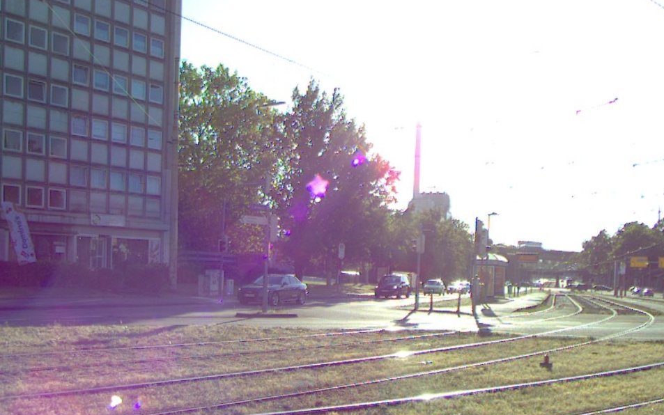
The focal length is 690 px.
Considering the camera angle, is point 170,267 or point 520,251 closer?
point 170,267

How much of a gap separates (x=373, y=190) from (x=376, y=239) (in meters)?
10.2

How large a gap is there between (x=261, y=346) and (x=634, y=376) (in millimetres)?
5818

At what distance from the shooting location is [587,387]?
959cm

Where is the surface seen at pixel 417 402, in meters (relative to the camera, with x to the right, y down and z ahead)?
(0.94, 2.11, 7.74)

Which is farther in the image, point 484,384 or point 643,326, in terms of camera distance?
point 643,326

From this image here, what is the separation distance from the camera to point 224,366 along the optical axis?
9.47m

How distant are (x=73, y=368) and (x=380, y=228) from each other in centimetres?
5106

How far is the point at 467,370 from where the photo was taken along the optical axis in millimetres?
10247

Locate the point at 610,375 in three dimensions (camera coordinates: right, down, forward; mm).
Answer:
(4067, 2420, 10623)

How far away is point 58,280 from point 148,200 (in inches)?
590

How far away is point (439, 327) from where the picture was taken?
57.6 ft

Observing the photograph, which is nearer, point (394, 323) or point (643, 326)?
point (394, 323)

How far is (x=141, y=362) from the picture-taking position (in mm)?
9428

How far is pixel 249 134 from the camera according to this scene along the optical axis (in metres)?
59.5

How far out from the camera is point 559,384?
945 cm

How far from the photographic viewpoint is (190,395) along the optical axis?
7324 millimetres

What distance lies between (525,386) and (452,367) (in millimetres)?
1410

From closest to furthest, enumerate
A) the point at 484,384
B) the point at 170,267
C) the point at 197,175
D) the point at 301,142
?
the point at 484,384 < the point at 170,267 < the point at 301,142 < the point at 197,175

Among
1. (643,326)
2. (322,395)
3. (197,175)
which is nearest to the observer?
(322,395)

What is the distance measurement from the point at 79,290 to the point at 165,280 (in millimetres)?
7952

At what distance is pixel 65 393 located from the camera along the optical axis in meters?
7.02

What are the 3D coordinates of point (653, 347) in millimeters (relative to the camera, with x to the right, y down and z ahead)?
(6518, 2802, 14869)
